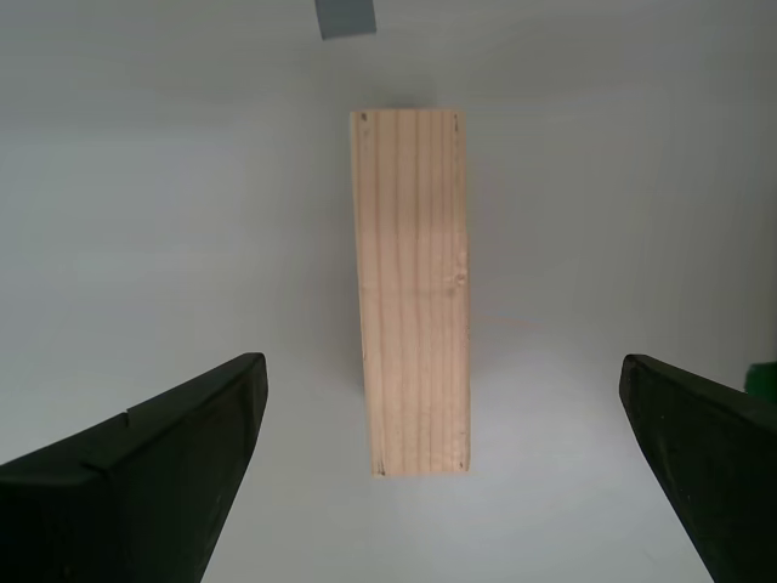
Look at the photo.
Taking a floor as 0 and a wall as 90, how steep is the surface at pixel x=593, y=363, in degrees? 0 degrees.
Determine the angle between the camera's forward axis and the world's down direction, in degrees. 12 degrees.
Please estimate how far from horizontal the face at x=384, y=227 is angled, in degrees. 1 degree.
